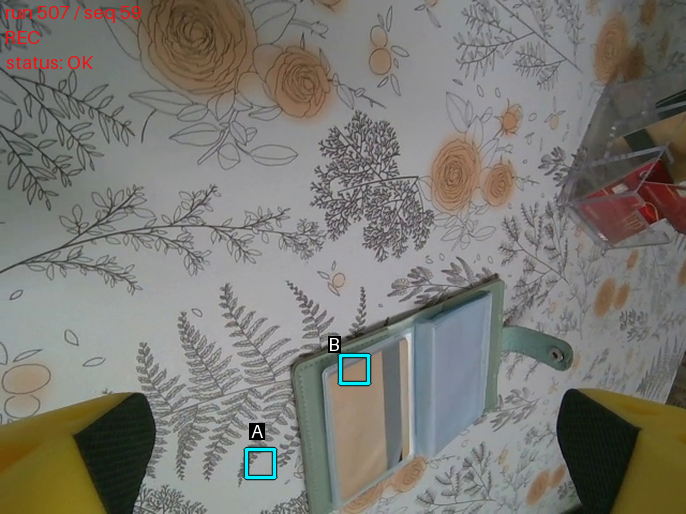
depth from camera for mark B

approx. 21.5 cm

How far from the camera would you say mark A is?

approx. 20.4 cm

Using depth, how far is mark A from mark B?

approx. 6.5 cm

